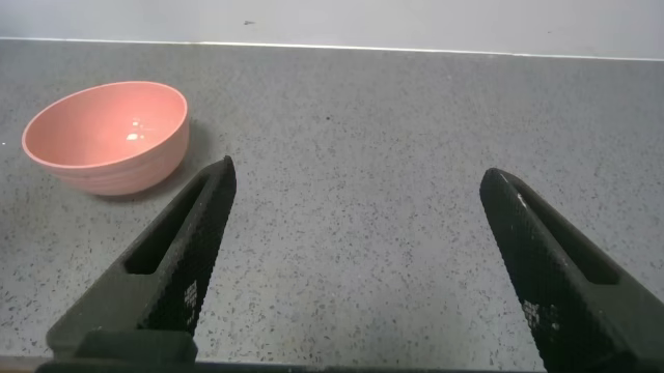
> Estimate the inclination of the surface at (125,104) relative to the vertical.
25°
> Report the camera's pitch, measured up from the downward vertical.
45°
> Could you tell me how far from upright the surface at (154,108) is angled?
27°
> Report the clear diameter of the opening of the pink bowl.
14 centimetres
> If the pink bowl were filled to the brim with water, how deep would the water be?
6 centimetres
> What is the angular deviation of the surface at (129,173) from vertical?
18°
